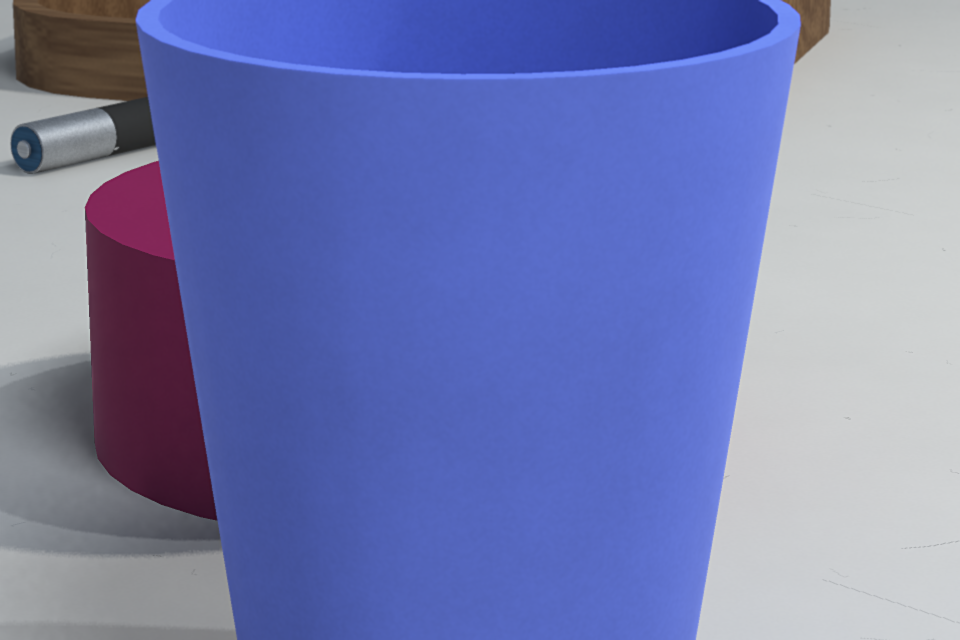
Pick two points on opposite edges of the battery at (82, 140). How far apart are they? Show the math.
Actual size ~ 1.4 cm
Edge pixels: (77, 112), (87, 160)
Size in pixels = sqrt((87 - 77)**2 + (160 - 112)**2) = 49 px
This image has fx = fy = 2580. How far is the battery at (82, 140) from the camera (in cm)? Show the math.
Depth = focal length * actual size / size in pixels = 2580 * 1.4 / 49 = 73.7 cm
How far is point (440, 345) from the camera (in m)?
0.328
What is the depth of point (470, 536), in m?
0.340
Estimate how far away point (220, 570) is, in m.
0.447
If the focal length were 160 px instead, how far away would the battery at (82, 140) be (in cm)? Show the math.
Depth = focal length * actual size / size in pixels = 160 * 1.4 / 49 = 4.6 cm
